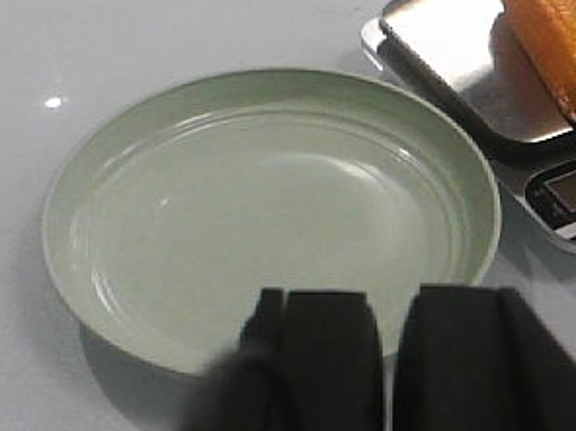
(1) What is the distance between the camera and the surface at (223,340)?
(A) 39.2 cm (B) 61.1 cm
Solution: A
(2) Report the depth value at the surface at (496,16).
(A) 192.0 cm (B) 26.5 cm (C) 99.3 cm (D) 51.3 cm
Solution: D
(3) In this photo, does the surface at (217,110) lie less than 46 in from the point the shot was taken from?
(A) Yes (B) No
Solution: A
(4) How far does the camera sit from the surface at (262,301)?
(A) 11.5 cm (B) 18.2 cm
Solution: A
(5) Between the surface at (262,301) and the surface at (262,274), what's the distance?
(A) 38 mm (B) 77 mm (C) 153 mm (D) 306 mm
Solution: D
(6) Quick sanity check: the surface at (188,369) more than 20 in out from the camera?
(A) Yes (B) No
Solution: B
